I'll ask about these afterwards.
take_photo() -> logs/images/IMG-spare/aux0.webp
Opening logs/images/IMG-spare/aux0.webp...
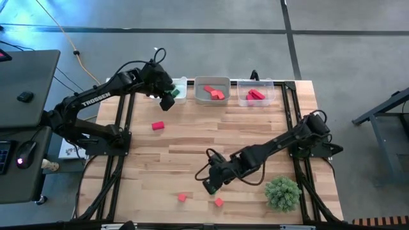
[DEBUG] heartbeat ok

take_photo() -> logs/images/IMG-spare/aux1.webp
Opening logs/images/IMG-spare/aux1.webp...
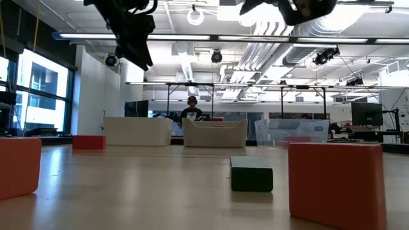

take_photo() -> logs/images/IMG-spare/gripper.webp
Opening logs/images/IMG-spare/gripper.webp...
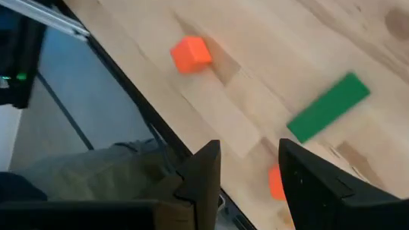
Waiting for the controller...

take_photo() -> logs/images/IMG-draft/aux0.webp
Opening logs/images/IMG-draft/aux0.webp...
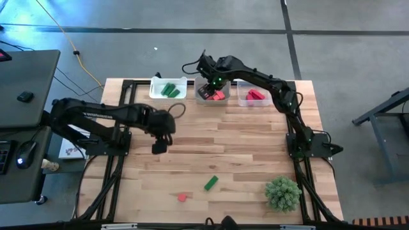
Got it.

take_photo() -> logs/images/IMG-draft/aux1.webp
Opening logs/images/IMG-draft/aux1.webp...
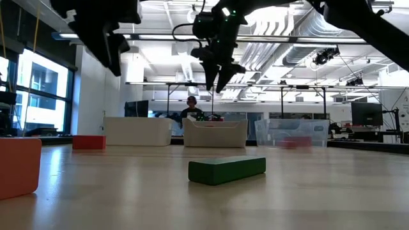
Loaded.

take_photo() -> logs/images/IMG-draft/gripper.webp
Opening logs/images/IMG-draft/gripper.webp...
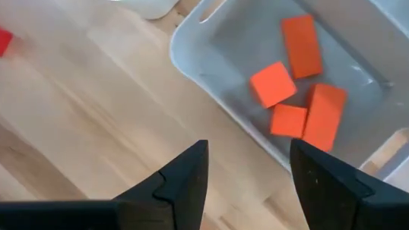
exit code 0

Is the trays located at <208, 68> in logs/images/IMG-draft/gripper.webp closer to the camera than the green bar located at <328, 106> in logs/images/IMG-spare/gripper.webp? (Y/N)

N.

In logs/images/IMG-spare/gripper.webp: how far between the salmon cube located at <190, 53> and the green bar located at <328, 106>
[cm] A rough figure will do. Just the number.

15

